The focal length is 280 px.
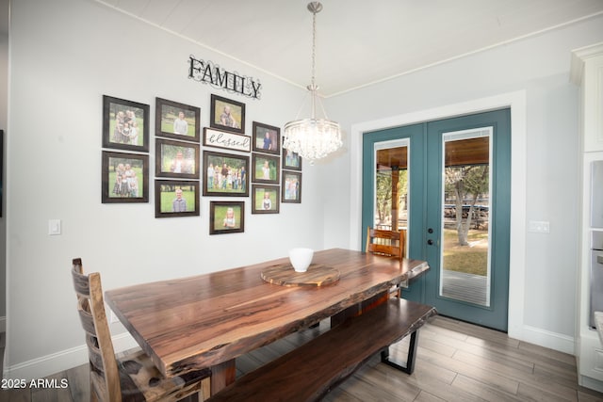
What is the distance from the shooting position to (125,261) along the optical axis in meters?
2.40

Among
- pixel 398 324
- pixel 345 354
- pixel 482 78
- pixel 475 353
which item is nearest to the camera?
pixel 345 354

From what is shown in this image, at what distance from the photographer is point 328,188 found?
13.8ft

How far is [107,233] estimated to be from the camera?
90.8 inches

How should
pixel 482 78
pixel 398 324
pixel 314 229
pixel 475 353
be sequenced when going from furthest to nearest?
pixel 314 229 > pixel 482 78 > pixel 475 353 > pixel 398 324

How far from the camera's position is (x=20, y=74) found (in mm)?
1957

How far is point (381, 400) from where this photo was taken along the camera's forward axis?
1.83m

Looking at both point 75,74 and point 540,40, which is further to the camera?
point 540,40

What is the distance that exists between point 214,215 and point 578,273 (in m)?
3.16

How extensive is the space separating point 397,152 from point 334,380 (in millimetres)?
2838

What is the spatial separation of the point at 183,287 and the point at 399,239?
184 cm

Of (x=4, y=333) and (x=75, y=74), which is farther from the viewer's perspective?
(x=4, y=333)

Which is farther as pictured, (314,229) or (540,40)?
(314,229)

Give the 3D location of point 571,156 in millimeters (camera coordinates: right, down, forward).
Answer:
(2308, -379, 2410)

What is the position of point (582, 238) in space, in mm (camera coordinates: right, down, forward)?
(2052, 275, 2057)

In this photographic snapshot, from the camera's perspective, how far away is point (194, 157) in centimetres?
278

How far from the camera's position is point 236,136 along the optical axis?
10.3 feet

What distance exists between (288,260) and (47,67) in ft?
7.61

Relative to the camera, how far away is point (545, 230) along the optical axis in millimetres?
2535

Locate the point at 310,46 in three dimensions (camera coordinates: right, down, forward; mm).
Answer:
(90, -1554, 2834)

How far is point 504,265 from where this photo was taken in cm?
279

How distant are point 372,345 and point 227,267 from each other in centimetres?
186

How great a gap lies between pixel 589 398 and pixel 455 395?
0.89 metres
